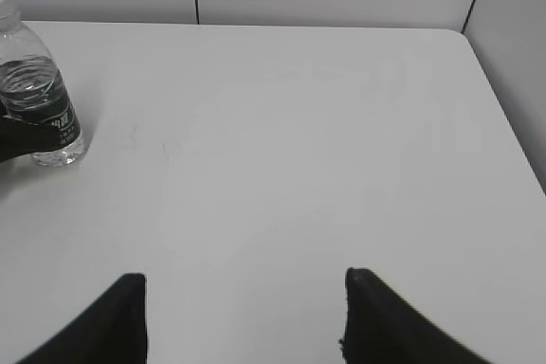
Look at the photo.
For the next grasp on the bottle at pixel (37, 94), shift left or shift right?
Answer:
left
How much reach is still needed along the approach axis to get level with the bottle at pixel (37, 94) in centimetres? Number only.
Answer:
32.6
